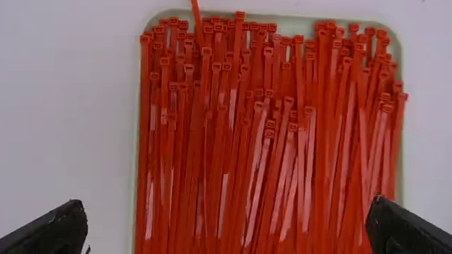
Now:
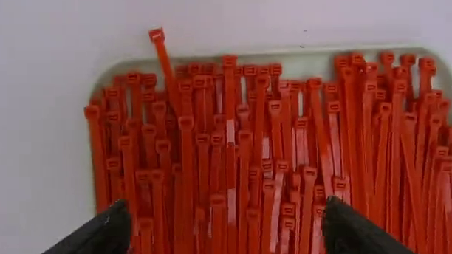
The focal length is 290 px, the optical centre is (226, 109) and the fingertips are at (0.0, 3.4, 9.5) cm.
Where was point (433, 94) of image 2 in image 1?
[383, 56]
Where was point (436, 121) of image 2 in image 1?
[384, 75]
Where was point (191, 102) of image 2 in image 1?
[211, 39]
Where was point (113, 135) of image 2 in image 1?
[156, 58]
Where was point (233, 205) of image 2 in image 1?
[232, 113]
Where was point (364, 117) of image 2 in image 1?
[331, 66]
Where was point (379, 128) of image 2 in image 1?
[341, 75]
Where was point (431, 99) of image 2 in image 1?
[382, 59]
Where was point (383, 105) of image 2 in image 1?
[345, 59]
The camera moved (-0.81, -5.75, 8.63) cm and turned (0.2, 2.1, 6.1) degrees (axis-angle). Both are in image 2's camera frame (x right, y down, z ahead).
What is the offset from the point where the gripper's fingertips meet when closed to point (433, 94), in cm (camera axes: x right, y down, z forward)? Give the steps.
Same point in image 1: (383, 56)
Lens distortion: small
Corrected for the turn = (383, 56) rotated by (-0.2, -2.1, -6.1) degrees = (363, 43)
Shift in x = 363 − 433 = -70 px
Pixels from centre = 363 − 226 = 137 px
Depth = (focal length × move right − pixels from centre × move ahead) ÷ shift = (290 × (-0.81) − 137 × 8.63) ÷ (-70) = (-234.9 − 1182.31) ÷ (-70) = -1417.21 ÷ (-70) = 20.2 cm
Right of the camera ≈ 14.6 cm
Down from the camera ≈ -1.0 cm
Offset = (right, down, depth) − fingertips = (14.6, -1.0, 20.2) − (0.0, 3.4, 9.5) = (14.6, -4.4, 10.7) cm
Between the fingers? no
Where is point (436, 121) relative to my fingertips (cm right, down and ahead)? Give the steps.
Same point in image 1: (384, 75)
Lens distortion: small
Corrected for the turn = (384, 75) rotated by (-0.2, -2.1, -6.1) degrees = (366, 61)
Shift in x = 366 − 436 = -70 px
Pixels from centre = 366 − 226 = 140 px
Depth = (focal length × move right − pixels from centre × move ahead) ÷ shift = (290 × (-0.81) − 140 × 8.63) ÷ (-70) = (-234.9 − 1208.2) ÷ (-70) = -1443.1 ÷ (-70) = 20.6 cm
Right of the camera ≈ 15.1 cm
Down from the camera ≈ 0.9 cm
Offset = (right, down, depth) − fingertips = (15.1, 0.9, 20.6) − (0.0, 3.4, 9.5) = (15.1, -2.5, 11.1) cm
Between the fingers? no
